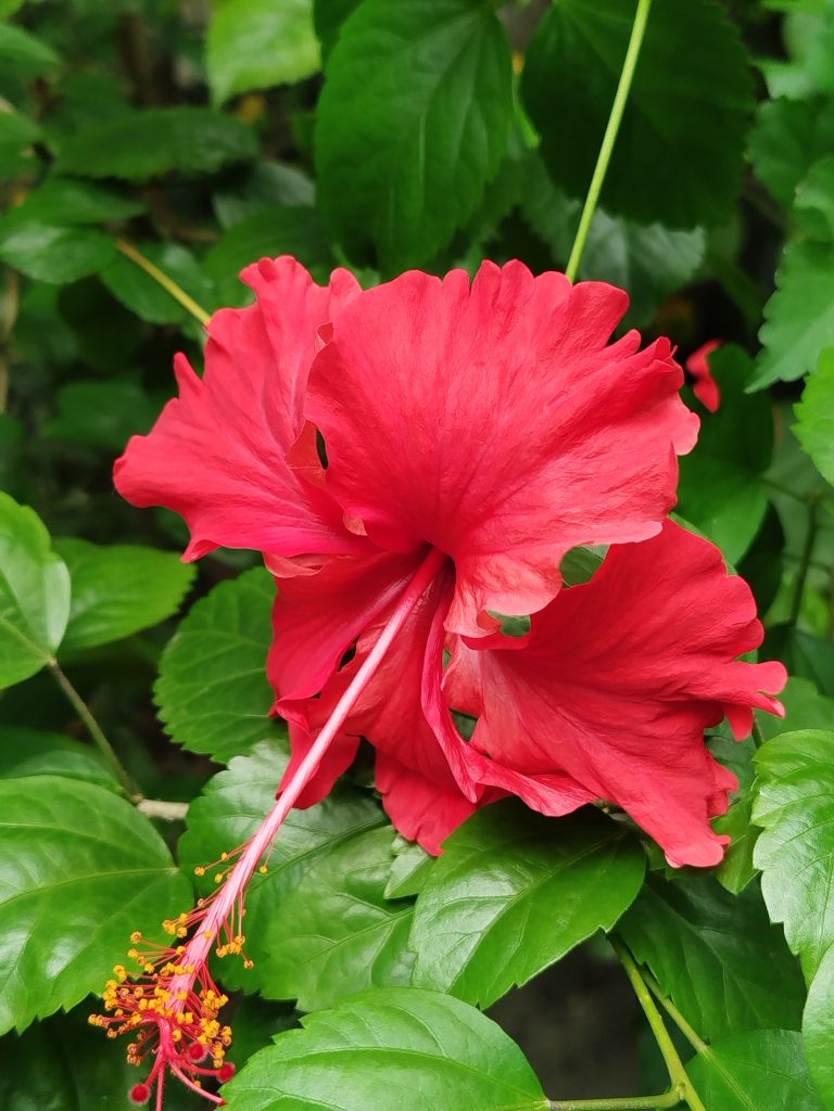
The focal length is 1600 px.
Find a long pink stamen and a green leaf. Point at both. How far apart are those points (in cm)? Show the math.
Long pink stamen: at (184, 970), depth ≈ 24.0 cm
Green leaf: at (307, 888), depth ≈ 27.0 cm
Gap in the image plane ≈ 1.8 cm
Depth gap = 27.0 - 24.0 = 3.0 cm
Straight-line distance = √(gap in the image plane² + depth gap²) = √(1.8² + 3.0²) = 3.5 cm
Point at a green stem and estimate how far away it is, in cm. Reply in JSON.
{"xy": [95, 731], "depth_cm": 30.2}
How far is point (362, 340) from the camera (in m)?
0.24
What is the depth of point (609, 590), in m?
0.24
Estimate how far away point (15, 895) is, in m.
0.26
